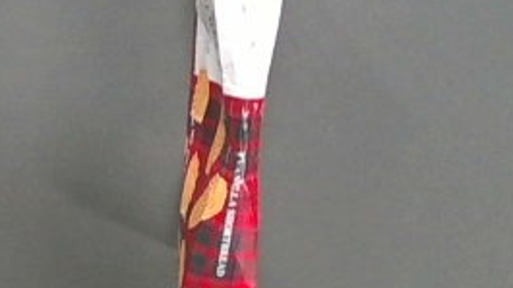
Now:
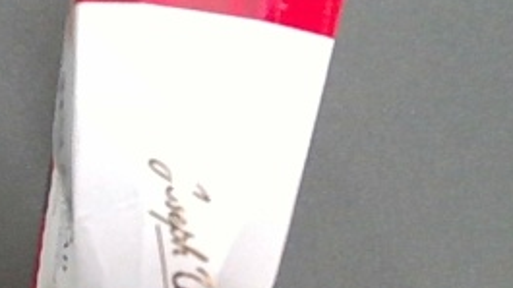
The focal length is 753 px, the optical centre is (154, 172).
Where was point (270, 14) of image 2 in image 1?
out of view
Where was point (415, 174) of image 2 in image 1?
[361, 6]
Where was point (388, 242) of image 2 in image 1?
[351, 39]
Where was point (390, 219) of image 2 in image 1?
[350, 28]
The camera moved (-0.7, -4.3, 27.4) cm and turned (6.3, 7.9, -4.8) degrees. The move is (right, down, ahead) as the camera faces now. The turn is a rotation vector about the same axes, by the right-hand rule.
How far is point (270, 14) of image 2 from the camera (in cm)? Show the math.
Same point in image 1: out of view, so can't triangulate
Depth ≈ 11.0 cm
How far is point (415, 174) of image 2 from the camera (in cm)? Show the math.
Same point in image 1: (361, 6)
Lens distortion: small
Corrected for the turn = (361, 6) rotated by (-6.3, -7.9, 4.8) degrees = (259, 107)
Parallax in x = 259 − 415 = -156 px
Pixels from centre = 259 − 154 = 105 px
Depth = (focal length × move right − pixels from centre × move ahead) / parallax = (753 × (-0.7) − 105 × 27.4) / (-156) = (-527.1 − 2877) / (-156) = -3404.1 / (-156) = 21.8 cm
